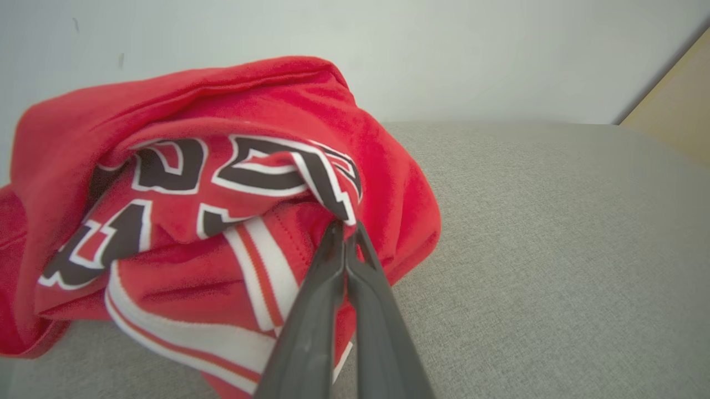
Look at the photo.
What distance is the seat at pixel [554, 250] from the camera at? In mm, please. Return JSON. -> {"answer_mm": 176}
What distance is the surface at [231, 51] from the camera at? In mm, please. Return JSON. -> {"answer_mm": 320}
What distance is the surface at [233, 40] from the camera at? In mm, please. Return JSON. -> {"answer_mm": 312}
What distance is the surface at [572, 115] from the camera at? In mm, please. Return JSON. -> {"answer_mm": 563}
What distance is the surface at [488, 297] from the camera at? In mm, please. Return JSON. -> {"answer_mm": 148}
What distance is the surface at [232, 41] from the camera at? In mm, please. Return JSON. -> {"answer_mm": 312}
